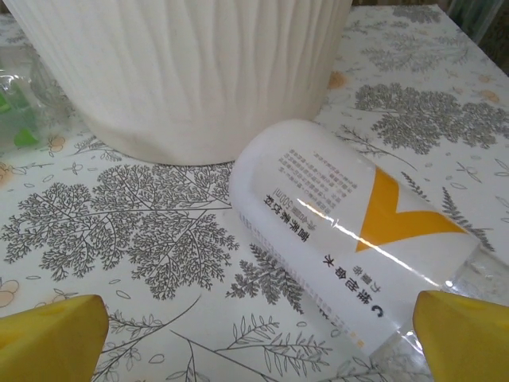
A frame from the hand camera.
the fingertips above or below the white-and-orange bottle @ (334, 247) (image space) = below
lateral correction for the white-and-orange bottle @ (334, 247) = right
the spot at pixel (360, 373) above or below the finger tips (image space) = below
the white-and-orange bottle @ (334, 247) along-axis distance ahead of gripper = 1.1 inches
